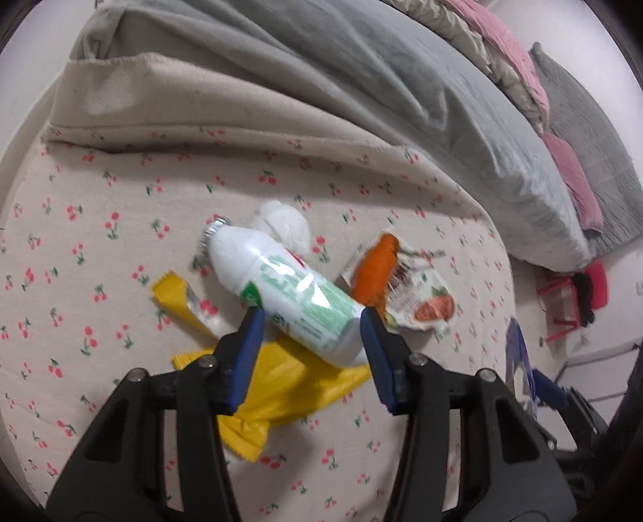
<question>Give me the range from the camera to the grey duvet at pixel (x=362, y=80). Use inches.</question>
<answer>5.7 in.</answer>
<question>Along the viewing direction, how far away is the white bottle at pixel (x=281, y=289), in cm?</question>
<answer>11.9 cm.</answer>
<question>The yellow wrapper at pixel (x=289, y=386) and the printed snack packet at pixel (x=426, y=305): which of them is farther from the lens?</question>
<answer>The printed snack packet.</answer>
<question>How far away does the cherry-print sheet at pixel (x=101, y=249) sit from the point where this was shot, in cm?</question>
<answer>12.1 cm.</answer>
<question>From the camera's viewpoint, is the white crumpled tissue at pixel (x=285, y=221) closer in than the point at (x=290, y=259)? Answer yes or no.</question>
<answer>No.</answer>
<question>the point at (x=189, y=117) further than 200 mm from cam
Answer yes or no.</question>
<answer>No.</answer>
